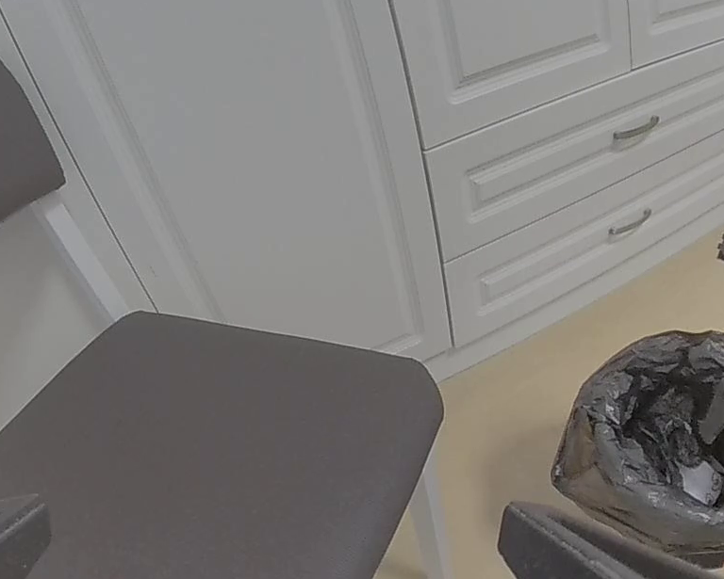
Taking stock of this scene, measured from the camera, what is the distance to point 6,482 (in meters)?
0.328

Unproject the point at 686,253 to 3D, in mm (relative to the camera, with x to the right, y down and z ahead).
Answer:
(728, -72, 1005)

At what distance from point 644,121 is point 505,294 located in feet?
1.248

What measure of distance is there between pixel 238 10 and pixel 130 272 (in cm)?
33.6

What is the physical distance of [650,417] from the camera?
1.738 feet

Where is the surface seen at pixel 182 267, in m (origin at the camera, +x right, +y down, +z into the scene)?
(-0.225, -0.027, 0.584)

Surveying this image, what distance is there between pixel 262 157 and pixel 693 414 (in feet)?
1.980

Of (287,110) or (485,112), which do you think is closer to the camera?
(287,110)

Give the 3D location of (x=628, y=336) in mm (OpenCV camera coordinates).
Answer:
(503, 90, 879)

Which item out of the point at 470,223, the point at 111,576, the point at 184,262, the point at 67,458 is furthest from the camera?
the point at 470,223

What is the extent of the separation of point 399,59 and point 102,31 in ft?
1.118

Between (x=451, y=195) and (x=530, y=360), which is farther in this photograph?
(x=530, y=360)

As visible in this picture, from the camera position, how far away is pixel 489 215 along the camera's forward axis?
0.730 m

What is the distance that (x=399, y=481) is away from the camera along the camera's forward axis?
0.964ft

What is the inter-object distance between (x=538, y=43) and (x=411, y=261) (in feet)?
1.166

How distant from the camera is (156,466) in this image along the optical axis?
32.4 cm

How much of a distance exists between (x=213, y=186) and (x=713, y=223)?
109.3 centimetres

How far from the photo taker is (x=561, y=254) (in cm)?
84.0

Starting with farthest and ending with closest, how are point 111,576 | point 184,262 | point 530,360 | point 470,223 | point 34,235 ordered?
point 530,360, point 470,223, point 184,262, point 34,235, point 111,576

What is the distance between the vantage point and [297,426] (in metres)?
0.335

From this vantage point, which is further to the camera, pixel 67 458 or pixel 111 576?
pixel 67 458

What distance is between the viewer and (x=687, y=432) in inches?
20.53

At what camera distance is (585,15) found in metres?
0.623
